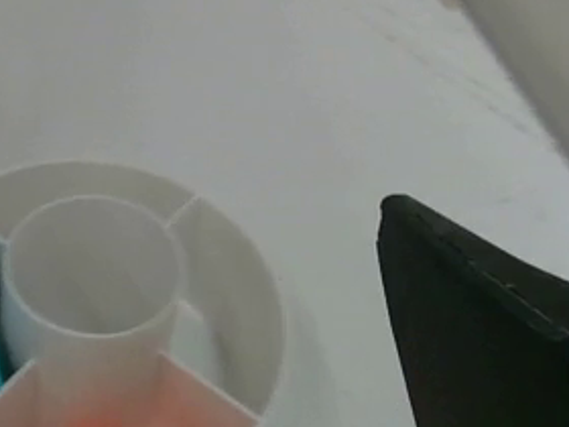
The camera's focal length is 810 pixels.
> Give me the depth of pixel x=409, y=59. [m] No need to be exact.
0.62 m
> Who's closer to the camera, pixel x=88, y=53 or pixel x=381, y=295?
Pixel x=381, y=295
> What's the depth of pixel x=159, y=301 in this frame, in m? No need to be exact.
0.29 m
